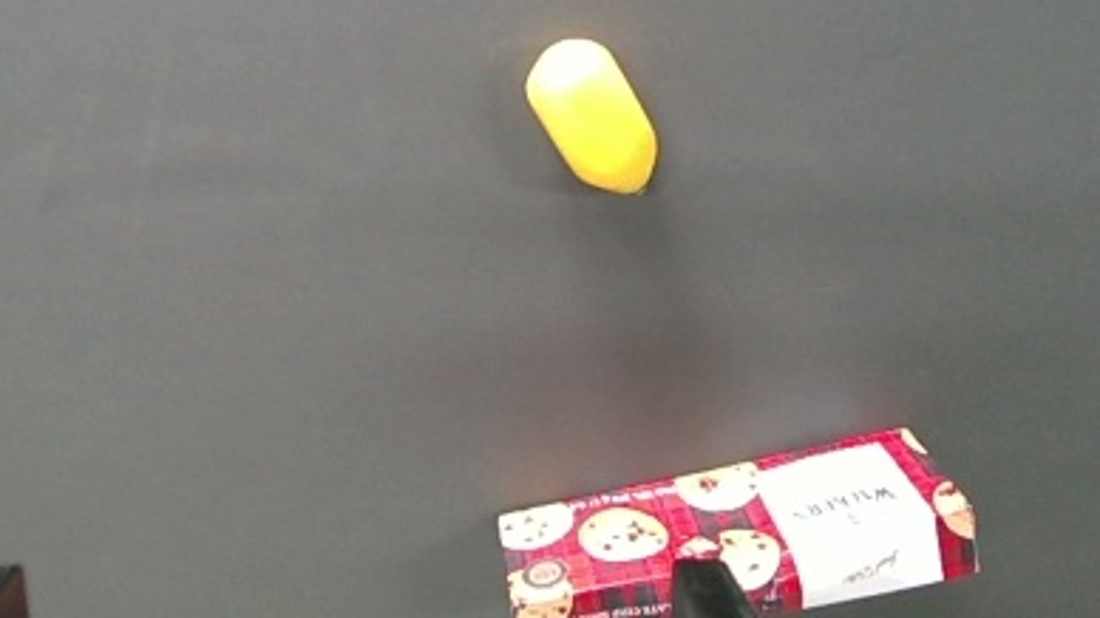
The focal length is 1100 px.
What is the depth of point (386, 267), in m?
0.605
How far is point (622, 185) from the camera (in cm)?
57.0
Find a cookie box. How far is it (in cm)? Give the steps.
Position in the image: (840, 523)
Endpoints: (507, 590), (962, 495)
Size in the image = √((962 - 507)² + (590 - 495)²) = 465 px
True size ≈ 24.6 cm
Depth = focal length × true size / size in the image = 1100 × 24.6 / 465 = 58.2 cm
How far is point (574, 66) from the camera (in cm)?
54.3
